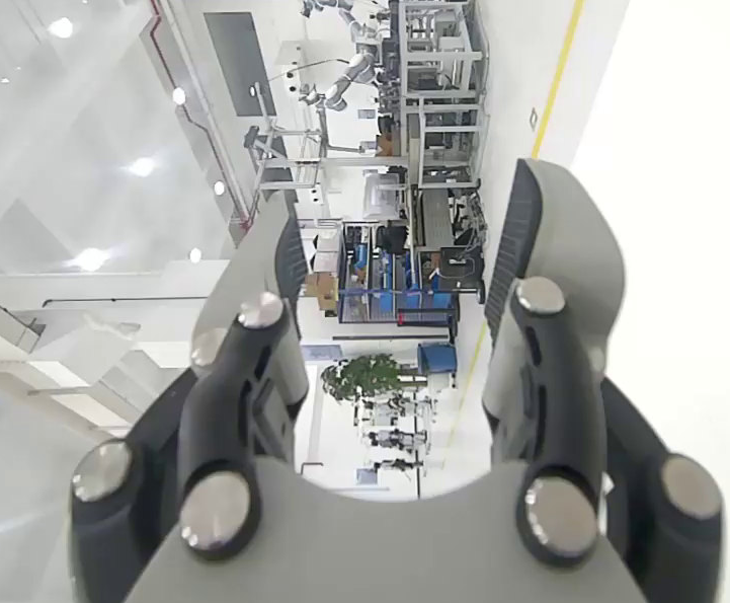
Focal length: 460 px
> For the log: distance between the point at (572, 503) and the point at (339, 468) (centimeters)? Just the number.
749
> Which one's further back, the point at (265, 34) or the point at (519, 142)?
point at (265, 34)
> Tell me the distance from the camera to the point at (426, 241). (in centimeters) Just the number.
462
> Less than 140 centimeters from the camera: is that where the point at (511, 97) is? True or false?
false
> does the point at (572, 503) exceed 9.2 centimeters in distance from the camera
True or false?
false
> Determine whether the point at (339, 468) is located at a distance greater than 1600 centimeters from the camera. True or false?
false
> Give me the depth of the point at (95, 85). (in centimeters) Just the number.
397
